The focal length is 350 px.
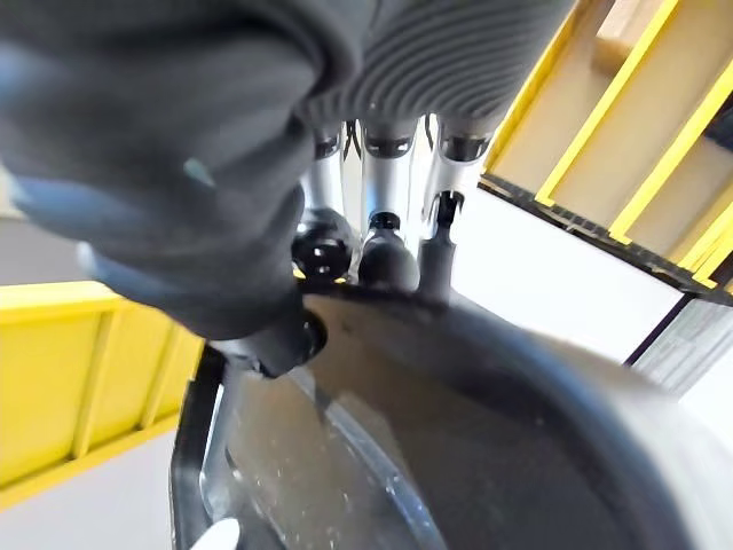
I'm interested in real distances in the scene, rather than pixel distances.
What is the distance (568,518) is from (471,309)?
0.050m

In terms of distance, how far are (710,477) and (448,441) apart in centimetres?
5.3

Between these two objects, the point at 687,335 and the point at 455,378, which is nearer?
the point at 455,378

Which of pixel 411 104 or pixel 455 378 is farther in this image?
pixel 455 378

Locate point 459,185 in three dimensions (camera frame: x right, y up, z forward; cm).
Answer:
(3.3, 3.4, 11.0)

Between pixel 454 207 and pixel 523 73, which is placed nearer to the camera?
pixel 523 73

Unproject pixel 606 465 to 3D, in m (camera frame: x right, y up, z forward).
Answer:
(0.049, -0.035, 0.066)

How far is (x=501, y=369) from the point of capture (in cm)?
8.3

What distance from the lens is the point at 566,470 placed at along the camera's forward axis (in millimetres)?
69

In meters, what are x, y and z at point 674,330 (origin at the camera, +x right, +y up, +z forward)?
(1.433, -0.185, 1.523)

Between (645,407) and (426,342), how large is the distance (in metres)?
0.049

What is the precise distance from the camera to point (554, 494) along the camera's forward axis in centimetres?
6.8

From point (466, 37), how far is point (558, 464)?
0.263ft

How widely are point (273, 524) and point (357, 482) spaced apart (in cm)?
6.8

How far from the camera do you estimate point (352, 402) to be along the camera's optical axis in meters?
0.121

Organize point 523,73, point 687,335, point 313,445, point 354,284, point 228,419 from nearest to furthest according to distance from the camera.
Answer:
point 523,73, point 354,284, point 313,445, point 228,419, point 687,335

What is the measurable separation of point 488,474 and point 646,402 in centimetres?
4.0

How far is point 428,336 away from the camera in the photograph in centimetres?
9.3

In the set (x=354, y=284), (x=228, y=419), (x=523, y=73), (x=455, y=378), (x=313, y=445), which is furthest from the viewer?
(x=228, y=419)

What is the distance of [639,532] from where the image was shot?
6.7 cm

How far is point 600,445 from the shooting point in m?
0.068

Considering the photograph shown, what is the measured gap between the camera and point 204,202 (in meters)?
0.047

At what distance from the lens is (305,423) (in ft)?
0.466
